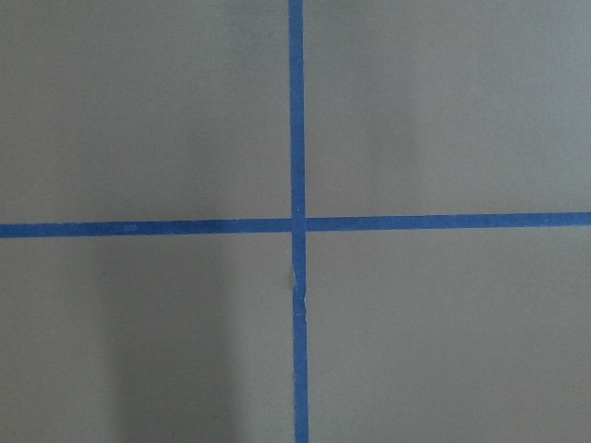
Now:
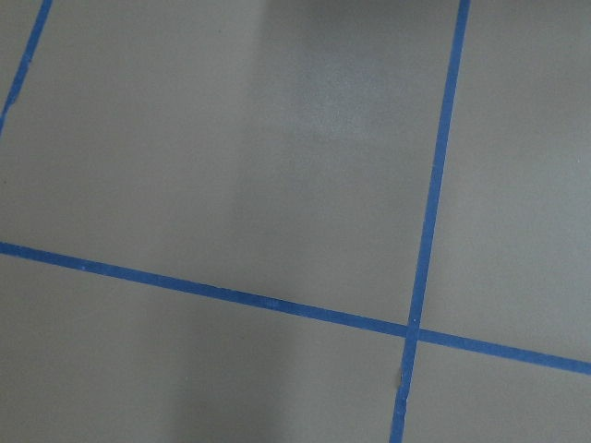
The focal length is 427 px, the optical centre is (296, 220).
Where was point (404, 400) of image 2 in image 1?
[302, 299]
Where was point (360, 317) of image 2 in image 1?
[235, 220]
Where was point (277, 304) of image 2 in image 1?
[136, 227]
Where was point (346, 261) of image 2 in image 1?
[206, 160]
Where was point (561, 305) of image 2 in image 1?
[462, 157]
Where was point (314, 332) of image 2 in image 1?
[186, 249]
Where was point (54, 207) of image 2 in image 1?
out of view
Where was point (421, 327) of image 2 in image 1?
[307, 216]
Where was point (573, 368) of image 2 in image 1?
[484, 224]
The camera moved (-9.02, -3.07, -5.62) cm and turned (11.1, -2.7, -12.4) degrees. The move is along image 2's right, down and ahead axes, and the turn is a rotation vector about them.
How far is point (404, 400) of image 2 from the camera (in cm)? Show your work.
Match in image 1: (302, 299)
Lens distortion: small
Without the rotation = (302, 299) rotated by (-11.1, 2.7, 12.4) degrees = (296, 390)
Shift in x = 296 - 404 = -108 px
Pixels from centre = 296 - 296 = 0 px
Depth = (focal length * move right - pixels from centre * move ahead) / shift = (427 * (-9.02) - 0 * (-5.62)) / (-108) = (-3851.54 - 0) / (-108) = -3851.54 / (-108) = 35.7 cm
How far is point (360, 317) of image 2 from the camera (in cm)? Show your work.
Match in image 1: (235, 220)
Lens distortion: small
Without the rotation = (235, 220) rotated by (-11.1, 2.7, 12.4) degrees = (247, 292)
Shift in x = 247 - 360 = -113 px
Pixels from centre = 247 - 296 = -49 px
Depth = (focal length * move right - pixels from centre * move ahead) / shift = (427 * (-9.02) - (-49) * (-5.62)) / (-113) = (-3851.54 - 275.38) / (-113) = -4126.92 / (-113) = 36.5 cm
